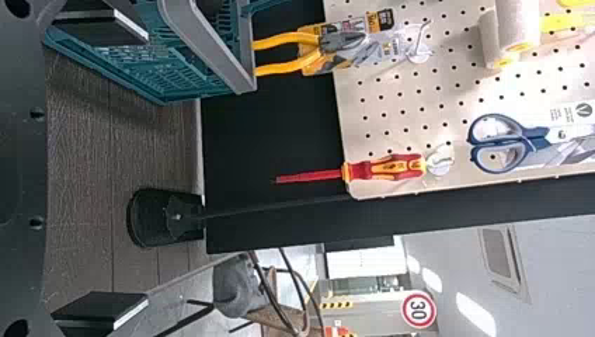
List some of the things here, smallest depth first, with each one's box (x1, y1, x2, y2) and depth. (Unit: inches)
red screwdriver: [275, 154, 427, 184], 14.3 in
blue scissors: [467, 114, 595, 174], 14.4 in
teal plastic basket: [45, 0, 240, 105], 15.1 in
yellow pliers: [253, 31, 366, 77], 16.0 in
black stand base: [128, 188, 203, 249], 16.2 in
paint roller: [479, 8, 519, 69], 16.7 in
white pegboard: [324, 0, 595, 199], 18.7 in
chair: [156, 249, 324, 337], 49.6 in
round speed limit sign: [401, 292, 436, 329], 156.5 in

